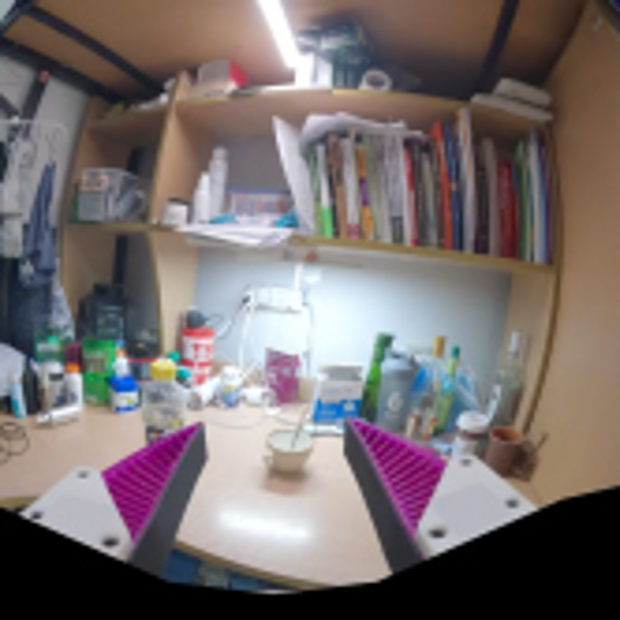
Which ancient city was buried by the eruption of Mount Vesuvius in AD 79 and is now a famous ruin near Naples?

Pompeii was buried by the eruption of Mount Vesuvius in AD 79.

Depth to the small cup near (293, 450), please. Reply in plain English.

0.63 m from the camera.

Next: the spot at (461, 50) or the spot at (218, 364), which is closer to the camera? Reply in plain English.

That would be the spot at (461, 50).

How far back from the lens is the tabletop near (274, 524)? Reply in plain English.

I'd estimate 0.43 m.

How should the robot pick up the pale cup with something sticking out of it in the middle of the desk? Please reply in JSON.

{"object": "pale cup", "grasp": "close gently around the sides", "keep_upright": true, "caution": "avoid knocking the item sticking out of it"}

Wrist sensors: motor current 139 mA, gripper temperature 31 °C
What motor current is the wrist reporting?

The wrist is reporting a motor current of 139 mA.

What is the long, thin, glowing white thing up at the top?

A strip light

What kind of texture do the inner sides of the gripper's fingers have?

They are lined with bright magenta ridges.

